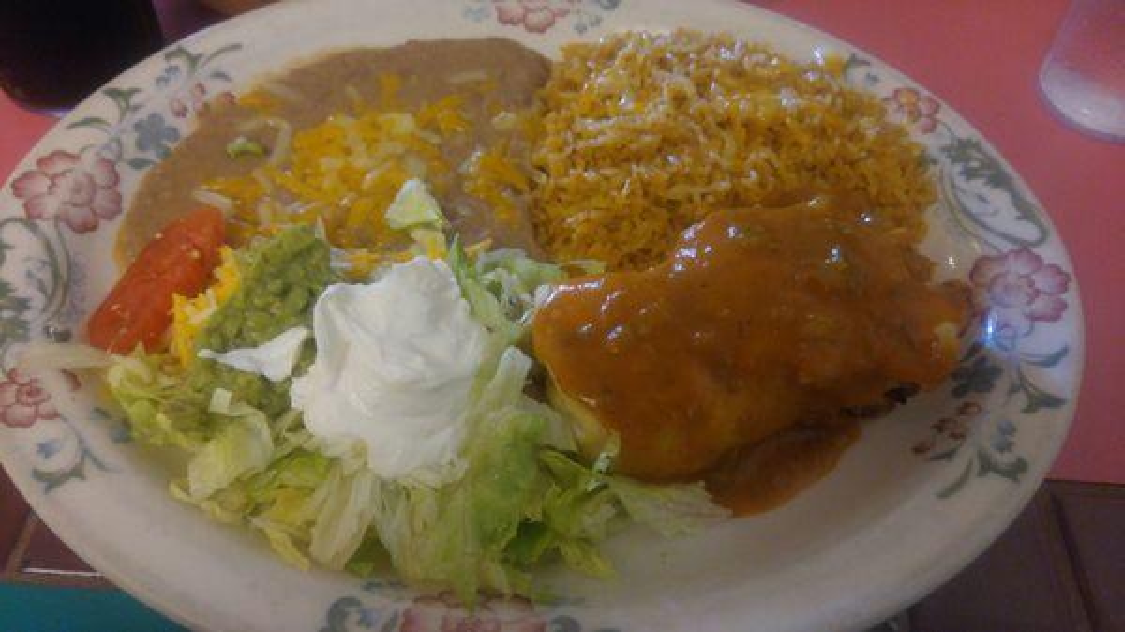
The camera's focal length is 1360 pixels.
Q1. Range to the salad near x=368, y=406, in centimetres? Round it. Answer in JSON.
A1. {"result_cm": 32}

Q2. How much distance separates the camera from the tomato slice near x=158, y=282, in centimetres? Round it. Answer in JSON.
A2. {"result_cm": 36}

